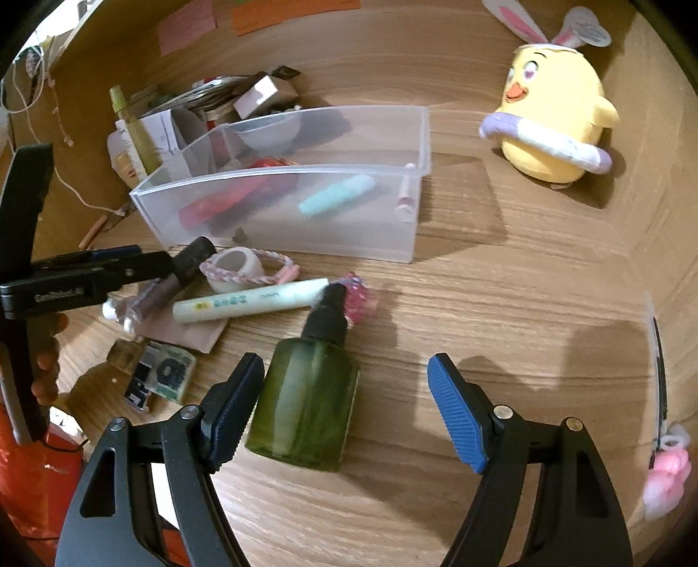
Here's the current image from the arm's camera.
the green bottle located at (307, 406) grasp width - 0.039 m
